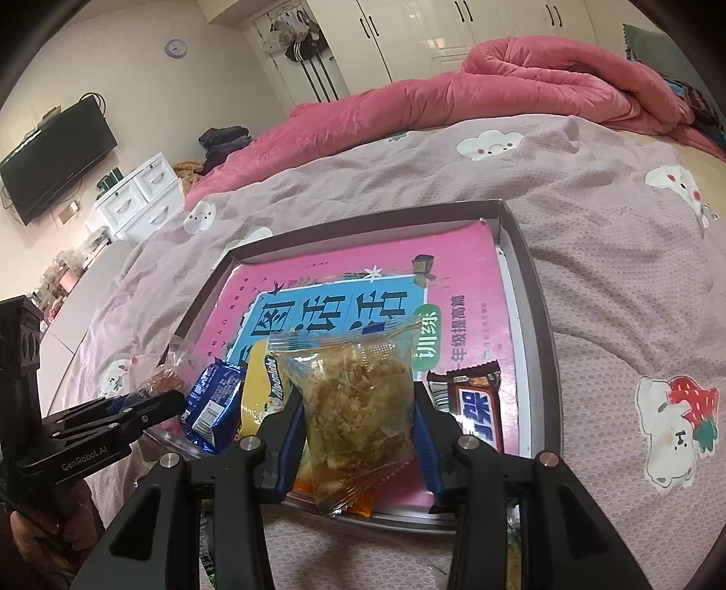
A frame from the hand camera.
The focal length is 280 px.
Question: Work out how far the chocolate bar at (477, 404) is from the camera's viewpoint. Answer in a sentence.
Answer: The chocolate bar at (477, 404) lies at roughly 12.0 centimetres from the camera.

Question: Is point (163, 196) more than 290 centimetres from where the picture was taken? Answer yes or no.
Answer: No

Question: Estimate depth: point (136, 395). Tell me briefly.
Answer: Point (136, 395) lies at roughly 16.0 centimetres from the camera.

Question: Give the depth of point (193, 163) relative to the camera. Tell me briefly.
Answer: Point (193, 163) sits 138.4 centimetres from the camera.

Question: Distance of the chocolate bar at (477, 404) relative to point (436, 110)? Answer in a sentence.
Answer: In the real scene, point (436, 110) and the chocolate bar at (477, 404) are separated by 63.0 centimetres, point to point.

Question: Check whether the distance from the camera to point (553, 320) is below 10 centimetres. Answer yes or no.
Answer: No

